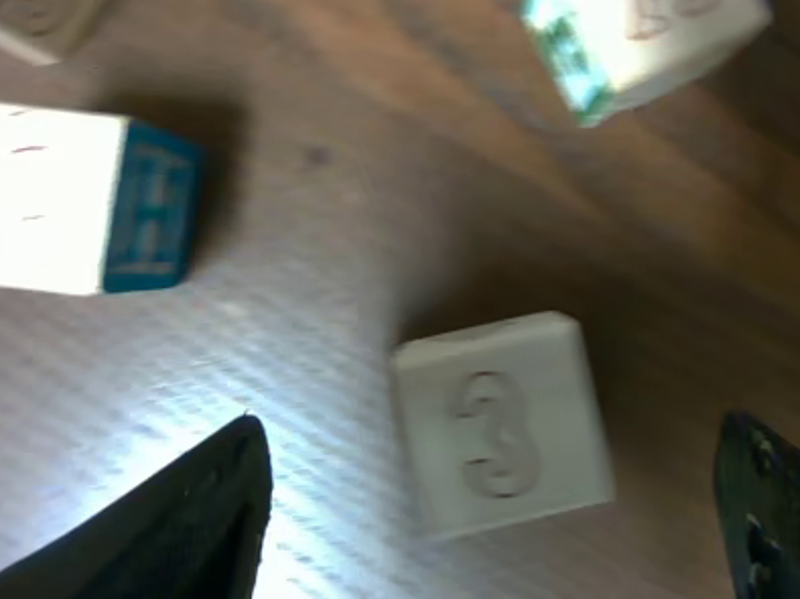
axial distance tip to the small alphabet block at pixel column 55, row 189 ... 1.1 in.
lateral correction for the small alphabet block at pixel column 55, row 189 ... Left.
the small alphabet block at pixel column 55, row 189 up/down from approach axis (gripper frame) ... Up by 1.3 in.
